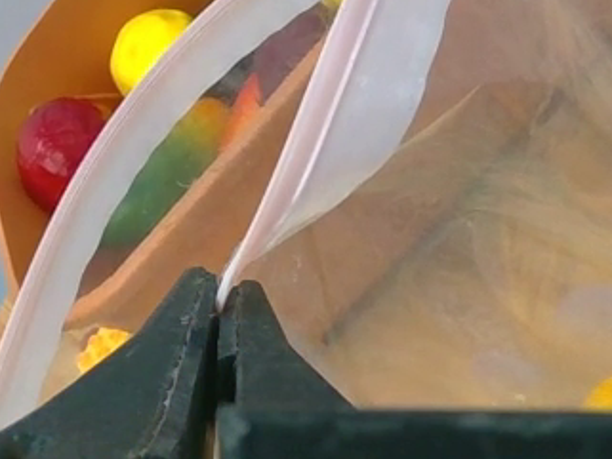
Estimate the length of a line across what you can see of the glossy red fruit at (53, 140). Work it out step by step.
True size ≈ 6.6 cm
Endpoints: (25, 190), (78, 99)
Size in pixels = √((78 - 25)² + (190 - 99)²) = 105 px
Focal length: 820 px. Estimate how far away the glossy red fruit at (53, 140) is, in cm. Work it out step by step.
Depth = focal length · true size / size in pixels = 820 · 6.6 / 105 = 51.5 cm
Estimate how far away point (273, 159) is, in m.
0.351
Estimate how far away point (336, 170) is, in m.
0.146
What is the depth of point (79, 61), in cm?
58.5
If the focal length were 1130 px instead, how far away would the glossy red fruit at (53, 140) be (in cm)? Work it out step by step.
Depth = focal length · true size / size in pixels = 1130 · 6.6 / 105 = 71.0 cm
